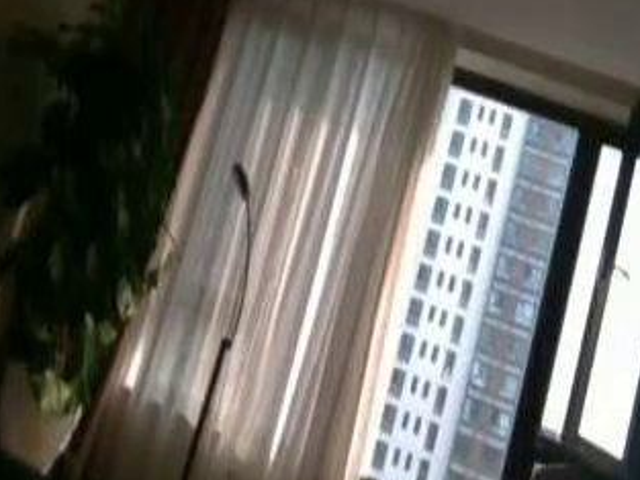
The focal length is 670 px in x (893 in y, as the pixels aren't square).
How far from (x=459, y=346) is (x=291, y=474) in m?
0.967

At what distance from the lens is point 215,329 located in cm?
326.9

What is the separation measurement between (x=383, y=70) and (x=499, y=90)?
640 millimetres

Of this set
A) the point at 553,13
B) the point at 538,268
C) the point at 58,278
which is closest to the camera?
the point at 58,278

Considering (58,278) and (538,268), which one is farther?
(538,268)

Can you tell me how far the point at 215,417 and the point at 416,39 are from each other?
174.6 cm

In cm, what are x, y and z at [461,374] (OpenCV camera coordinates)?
(70.5, 50.5, 325.0)

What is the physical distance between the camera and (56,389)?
2.511m

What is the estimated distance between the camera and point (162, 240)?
3.044 meters

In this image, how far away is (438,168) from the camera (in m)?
3.509

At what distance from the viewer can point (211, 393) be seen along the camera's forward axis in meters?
3.066

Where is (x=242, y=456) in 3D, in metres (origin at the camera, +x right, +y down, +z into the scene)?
(-0.367, 0.767, 3.091)

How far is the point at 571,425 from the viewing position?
288.4cm

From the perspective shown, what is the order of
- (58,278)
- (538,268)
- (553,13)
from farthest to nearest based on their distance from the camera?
(538,268), (553,13), (58,278)

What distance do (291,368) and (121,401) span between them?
83.4 centimetres

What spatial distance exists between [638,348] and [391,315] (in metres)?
1.228

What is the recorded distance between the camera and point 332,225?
3310 mm

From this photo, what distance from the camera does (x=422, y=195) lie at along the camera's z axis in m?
3.296

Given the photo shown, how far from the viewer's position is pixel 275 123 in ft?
11.420

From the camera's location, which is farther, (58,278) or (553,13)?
(553,13)

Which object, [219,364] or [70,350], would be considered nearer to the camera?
[70,350]

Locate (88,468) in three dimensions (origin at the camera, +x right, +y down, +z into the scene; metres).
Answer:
(-1.106, 0.825, 3.167)

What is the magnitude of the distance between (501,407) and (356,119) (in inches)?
51.52
